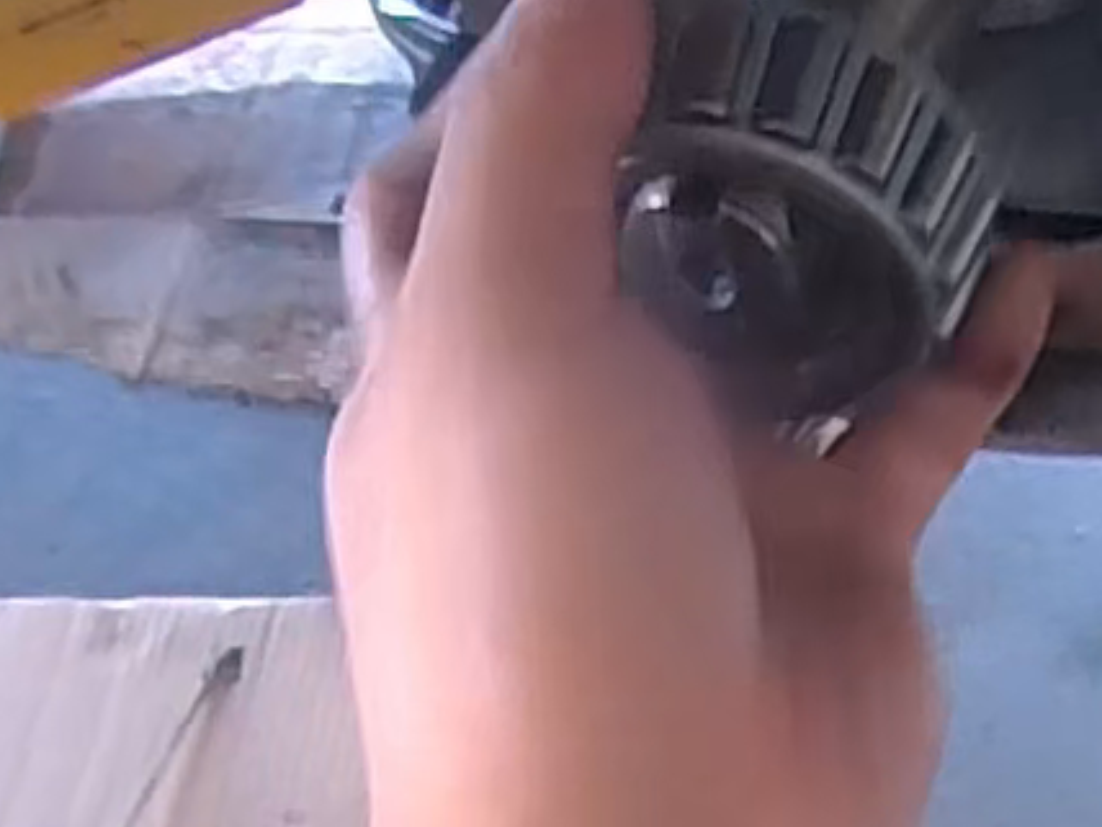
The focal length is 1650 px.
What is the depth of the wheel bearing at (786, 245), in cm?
22.5
